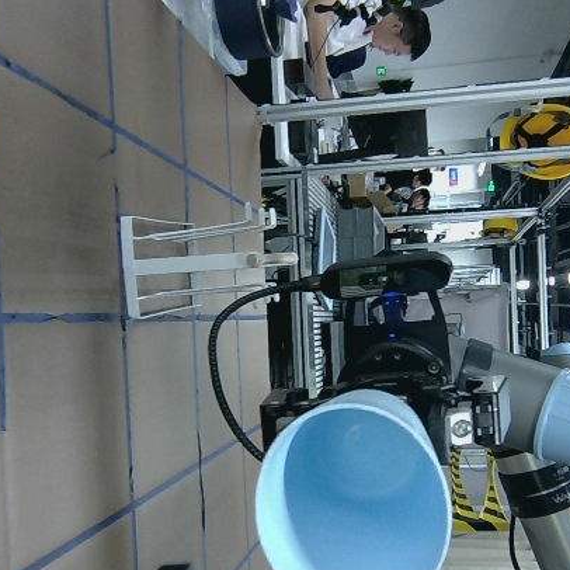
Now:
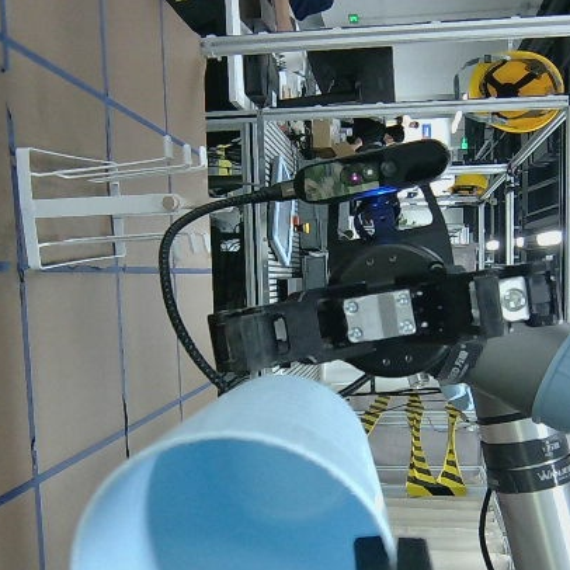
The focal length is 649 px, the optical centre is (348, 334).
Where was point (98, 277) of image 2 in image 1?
[180, 324]
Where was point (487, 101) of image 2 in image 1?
[518, 152]
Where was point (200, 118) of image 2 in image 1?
[257, 178]
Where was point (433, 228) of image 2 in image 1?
moved
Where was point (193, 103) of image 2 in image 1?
[251, 165]
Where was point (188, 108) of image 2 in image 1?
[247, 170]
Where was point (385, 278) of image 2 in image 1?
moved
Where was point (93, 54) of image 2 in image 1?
[175, 130]
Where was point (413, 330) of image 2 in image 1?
moved
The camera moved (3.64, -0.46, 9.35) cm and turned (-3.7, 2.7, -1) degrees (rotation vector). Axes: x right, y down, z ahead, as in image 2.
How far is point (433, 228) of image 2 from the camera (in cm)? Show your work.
Same point in image 1: it moved, so can't triangulate
Depth ≈ 34.3 cm
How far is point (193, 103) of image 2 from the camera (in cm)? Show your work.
Same point in image 1: (251, 165)
Lens distortion: small
Corrected for the turn = (251, 165) rotated by (3.7, -2.7, 1) degrees = (221, 116)
Shift in x = 221 - 193 = 28 px
Pixels from centre = 221 - 348 = -127 px
Depth = (focal length · move right - pixels from centre · move ahead) / shift = (649 · 3.64 - (-127) · 9.35) / 28 = (2362.36 - (-1187.45)) / 28 = 3549.81 / 28 = 126.8 cm
